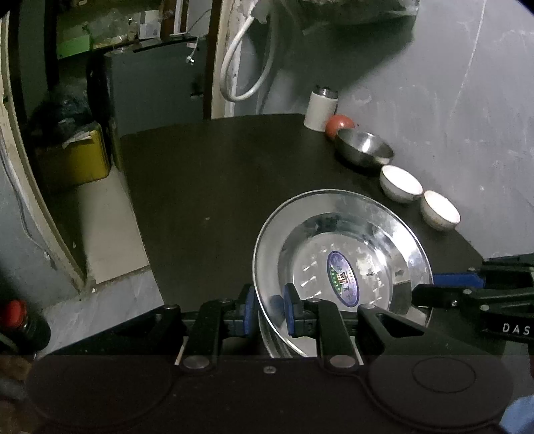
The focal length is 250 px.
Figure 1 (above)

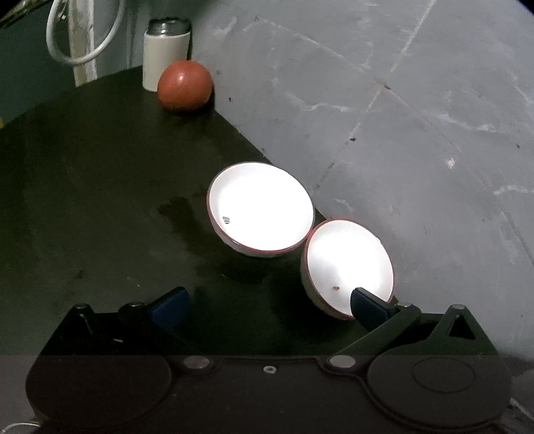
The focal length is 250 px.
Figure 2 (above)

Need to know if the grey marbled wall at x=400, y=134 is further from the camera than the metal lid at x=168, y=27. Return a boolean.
False
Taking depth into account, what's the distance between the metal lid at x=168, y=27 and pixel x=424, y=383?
Roughly 39.9 cm.
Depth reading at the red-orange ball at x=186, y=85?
Looks like 24.7 cm.
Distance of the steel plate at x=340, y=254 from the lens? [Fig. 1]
20.6 cm or so.
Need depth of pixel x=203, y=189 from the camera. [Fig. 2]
The camera is 23.4 cm from pixel x=203, y=189.
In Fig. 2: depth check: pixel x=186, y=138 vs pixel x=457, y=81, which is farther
Pixel x=186, y=138, it's more distant.
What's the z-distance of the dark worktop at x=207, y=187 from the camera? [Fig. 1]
About 34.3 cm.
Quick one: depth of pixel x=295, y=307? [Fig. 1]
Around 10.6 cm.
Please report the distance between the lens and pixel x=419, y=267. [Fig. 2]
Close to 20.5 cm.
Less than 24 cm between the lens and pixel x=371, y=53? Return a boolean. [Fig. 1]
False
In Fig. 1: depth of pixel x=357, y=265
Its depth is about 20.4 cm.
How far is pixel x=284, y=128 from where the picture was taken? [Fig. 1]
About 54.3 cm.
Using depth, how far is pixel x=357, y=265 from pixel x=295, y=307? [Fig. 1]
About 11.6 cm apart.
